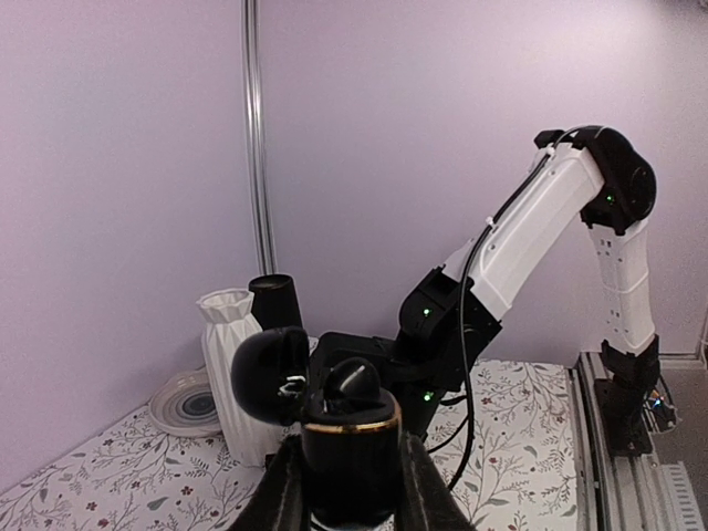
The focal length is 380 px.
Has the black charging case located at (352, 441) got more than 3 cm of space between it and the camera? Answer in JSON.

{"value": true}

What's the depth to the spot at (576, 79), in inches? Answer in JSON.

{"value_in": 21.5}

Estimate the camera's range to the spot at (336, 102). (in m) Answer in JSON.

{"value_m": 0.758}

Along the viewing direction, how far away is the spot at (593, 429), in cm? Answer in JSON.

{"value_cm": 44.5}

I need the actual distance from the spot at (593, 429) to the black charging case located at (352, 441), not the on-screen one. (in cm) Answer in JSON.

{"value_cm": 56.7}

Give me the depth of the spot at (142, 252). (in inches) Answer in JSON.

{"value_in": 23.8}

